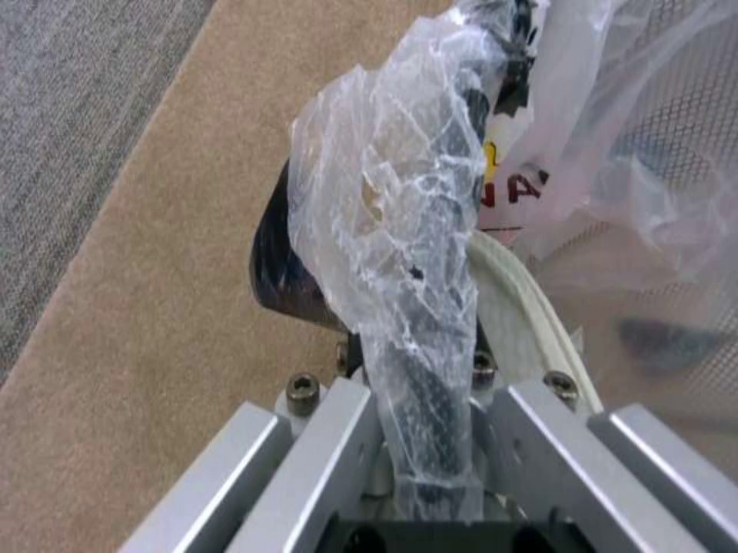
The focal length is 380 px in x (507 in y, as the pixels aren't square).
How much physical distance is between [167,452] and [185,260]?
0.150 meters

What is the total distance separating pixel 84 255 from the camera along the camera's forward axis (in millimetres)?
392

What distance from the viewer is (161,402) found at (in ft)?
1.218

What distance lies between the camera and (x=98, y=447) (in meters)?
0.352

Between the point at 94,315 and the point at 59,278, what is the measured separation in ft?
0.174

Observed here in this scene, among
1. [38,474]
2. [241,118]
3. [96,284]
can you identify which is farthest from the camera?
[241,118]

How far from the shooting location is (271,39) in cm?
50.7

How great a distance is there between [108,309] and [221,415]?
0.144 meters

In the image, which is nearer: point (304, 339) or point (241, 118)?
point (304, 339)

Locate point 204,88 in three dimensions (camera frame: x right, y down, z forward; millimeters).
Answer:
(-208, -179, 469)

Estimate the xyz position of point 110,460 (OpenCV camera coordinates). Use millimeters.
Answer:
(-245, 128, 351)

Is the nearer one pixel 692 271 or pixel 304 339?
pixel 692 271

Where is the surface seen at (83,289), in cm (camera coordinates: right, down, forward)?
(-29.6, 0.8, 38.4)

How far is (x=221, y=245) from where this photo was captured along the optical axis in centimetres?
42.2

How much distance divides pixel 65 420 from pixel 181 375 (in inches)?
4.13

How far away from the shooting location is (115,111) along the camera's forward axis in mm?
448

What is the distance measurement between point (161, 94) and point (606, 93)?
18.99 inches

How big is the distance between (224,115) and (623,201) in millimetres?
429

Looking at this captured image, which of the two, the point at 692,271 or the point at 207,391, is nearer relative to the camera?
the point at 692,271

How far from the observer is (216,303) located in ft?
1.330

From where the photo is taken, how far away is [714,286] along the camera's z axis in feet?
0.607

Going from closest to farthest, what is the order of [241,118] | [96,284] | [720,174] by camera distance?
[720,174], [96,284], [241,118]

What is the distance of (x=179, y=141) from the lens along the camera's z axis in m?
0.445
